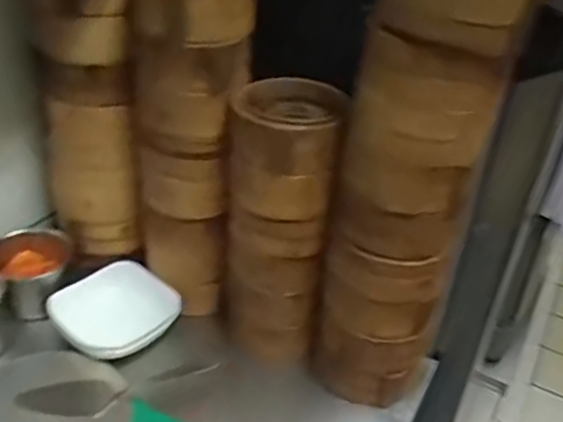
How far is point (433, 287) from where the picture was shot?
2.288 ft

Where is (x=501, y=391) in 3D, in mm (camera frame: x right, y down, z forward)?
(631, 519, 1728)

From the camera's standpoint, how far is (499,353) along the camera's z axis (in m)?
1.70

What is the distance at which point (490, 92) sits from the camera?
59.9 cm

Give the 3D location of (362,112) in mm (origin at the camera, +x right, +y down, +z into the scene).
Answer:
(84, -102, 625)

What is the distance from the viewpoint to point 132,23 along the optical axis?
2.416 ft

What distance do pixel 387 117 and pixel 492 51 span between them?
0.11 meters

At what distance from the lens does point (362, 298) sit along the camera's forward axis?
27.97 inches

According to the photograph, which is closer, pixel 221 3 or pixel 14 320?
pixel 221 3

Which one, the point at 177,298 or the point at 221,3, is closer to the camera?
the point at 221,3

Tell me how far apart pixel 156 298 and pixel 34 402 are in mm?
207

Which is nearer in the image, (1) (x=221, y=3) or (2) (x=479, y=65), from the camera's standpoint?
(2) (x=479, y=65)

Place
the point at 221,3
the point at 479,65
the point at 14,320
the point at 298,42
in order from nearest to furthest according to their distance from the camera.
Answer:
the point at 479,65 → the point at 221,3 → the point at 298,42 → the point at 14,320

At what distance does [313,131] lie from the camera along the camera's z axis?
65.5cm

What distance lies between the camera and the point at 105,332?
0.81 metres

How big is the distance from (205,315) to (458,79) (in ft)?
1.76

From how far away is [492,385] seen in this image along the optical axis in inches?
67.73

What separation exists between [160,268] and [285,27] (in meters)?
0.40

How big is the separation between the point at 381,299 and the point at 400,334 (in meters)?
0.05

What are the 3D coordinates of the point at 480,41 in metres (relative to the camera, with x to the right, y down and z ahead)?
(0.180, -0.152, 0.543)

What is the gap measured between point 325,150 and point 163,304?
13.87 inches

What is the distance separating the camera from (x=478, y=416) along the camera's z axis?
1763 millimetres

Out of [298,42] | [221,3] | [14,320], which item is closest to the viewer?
[221,3]
